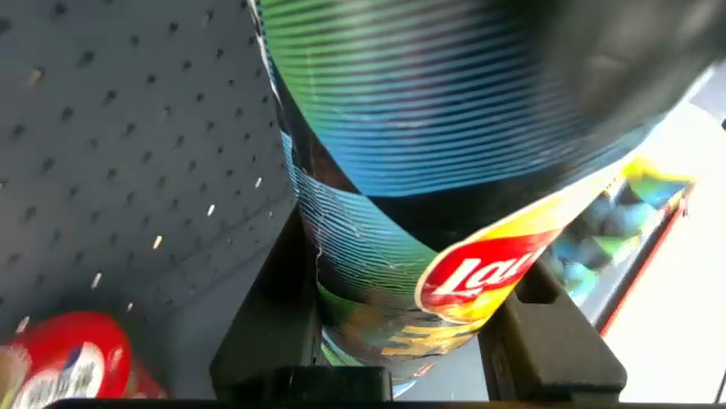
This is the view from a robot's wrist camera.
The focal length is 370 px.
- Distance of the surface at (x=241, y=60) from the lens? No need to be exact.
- around 24 cm
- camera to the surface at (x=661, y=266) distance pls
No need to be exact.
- around 38 cm
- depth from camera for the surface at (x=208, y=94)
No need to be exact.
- around 23 cm
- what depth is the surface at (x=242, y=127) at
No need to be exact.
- around 27 cm
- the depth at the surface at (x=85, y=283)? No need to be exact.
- around 25 cm
